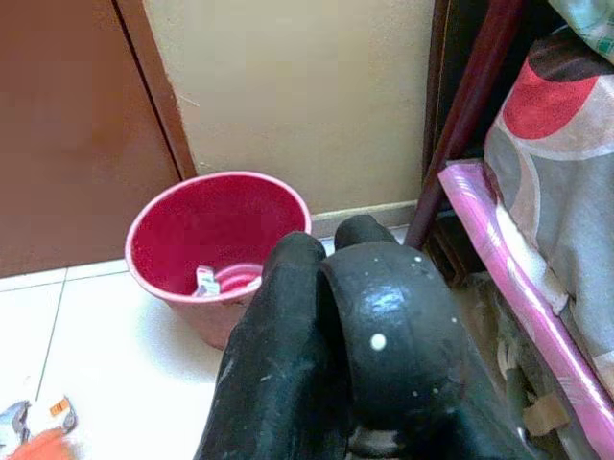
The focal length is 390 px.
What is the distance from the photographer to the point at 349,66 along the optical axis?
633 millimetres

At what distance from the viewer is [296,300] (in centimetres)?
6.7

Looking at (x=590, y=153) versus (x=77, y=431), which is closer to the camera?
(x=590, y=153)

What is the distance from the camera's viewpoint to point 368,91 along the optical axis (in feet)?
2.216

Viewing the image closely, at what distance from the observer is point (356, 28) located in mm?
586

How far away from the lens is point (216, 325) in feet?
2.105

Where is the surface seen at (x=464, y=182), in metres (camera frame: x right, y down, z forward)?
(0.246, -0.066, 0.604)

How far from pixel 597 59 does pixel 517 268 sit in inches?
10.01

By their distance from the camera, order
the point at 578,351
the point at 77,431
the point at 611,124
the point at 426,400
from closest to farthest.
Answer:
the point at 426,400 < the point at 611,124 < the point at 578,351 < the point at 77,431

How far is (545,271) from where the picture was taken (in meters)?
0.482

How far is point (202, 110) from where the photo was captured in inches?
25.72

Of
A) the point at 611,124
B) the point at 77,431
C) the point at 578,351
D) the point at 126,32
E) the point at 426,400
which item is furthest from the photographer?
the point at 77,431

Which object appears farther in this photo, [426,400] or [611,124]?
[611,124]

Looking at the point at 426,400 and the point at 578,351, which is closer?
the point at 426,400

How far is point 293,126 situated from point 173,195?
0.247m

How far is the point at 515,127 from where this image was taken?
0.511 meters

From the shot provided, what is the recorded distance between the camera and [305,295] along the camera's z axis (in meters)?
0.068

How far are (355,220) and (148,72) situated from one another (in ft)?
1.939

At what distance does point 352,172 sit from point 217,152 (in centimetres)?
27.9

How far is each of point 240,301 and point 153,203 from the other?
0.243 m

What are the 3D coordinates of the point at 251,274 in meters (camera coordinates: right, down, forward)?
(-0.121, 0.110, 0.869)

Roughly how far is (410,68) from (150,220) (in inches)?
20.17

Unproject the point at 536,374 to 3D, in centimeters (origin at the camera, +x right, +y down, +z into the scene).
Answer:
(35.3, 22.9, 59.2)
